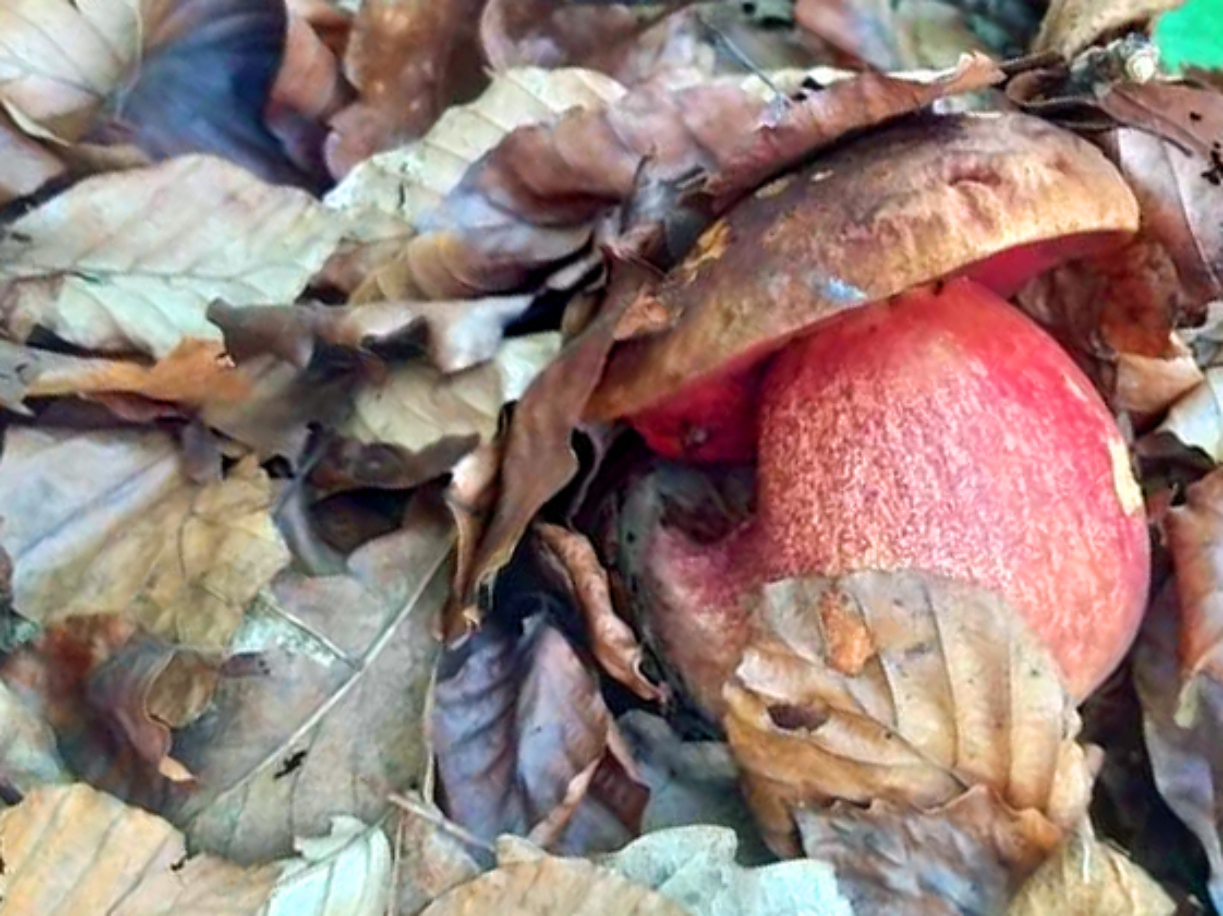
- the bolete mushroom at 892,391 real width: 10 cm
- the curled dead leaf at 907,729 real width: 4 cm
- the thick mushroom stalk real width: 7 cm
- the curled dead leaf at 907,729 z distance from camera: 34 cm
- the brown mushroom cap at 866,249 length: 8 cm
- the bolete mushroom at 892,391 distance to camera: 35 cm
